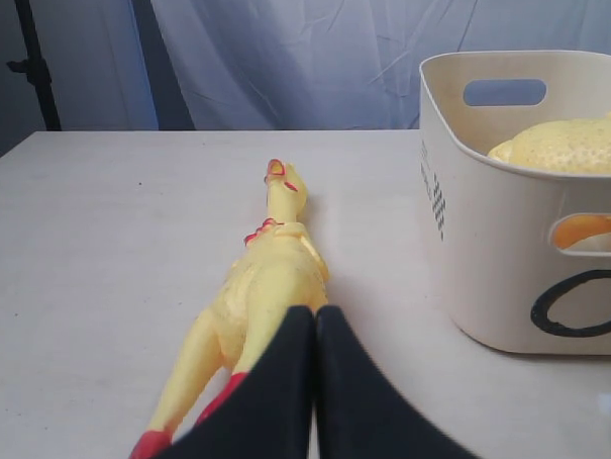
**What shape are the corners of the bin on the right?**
Rounded

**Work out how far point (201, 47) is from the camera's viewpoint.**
869 mm from the camera.

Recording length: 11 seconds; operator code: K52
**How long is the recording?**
The recording is 11 seconds long.

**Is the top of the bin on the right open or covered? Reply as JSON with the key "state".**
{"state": "open"}

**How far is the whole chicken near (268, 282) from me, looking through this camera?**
Close to 303 mm.

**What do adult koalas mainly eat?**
Adult koalas mainly eat eucalyptus leaves.

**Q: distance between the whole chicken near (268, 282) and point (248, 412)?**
Best guess: 230 mm.

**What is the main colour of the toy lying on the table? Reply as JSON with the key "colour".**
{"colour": "yellow"}

